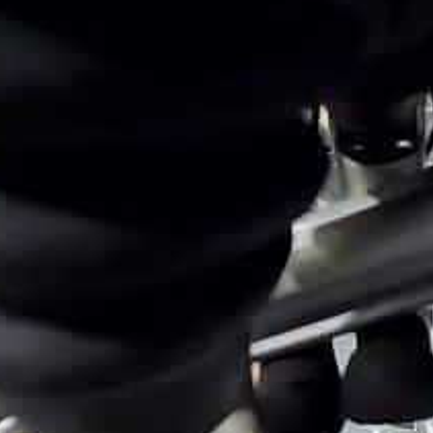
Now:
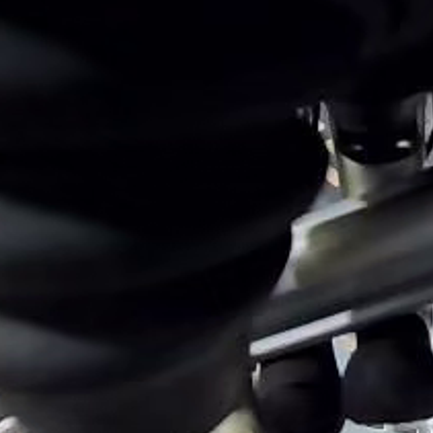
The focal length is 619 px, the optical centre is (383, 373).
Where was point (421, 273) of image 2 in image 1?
on the gripper
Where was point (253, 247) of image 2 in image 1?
on the gripper
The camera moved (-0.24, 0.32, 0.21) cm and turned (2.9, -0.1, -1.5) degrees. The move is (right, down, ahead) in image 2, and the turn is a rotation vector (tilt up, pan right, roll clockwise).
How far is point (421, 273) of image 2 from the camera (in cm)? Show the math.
In image 1: it moves with the camera, so can't triangulate
Depth by eye: about 8.5 cm
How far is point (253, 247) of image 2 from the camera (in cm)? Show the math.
In image 1: it moves with the camera, so can't triangulate
Depth by eye: about 5.9 cm
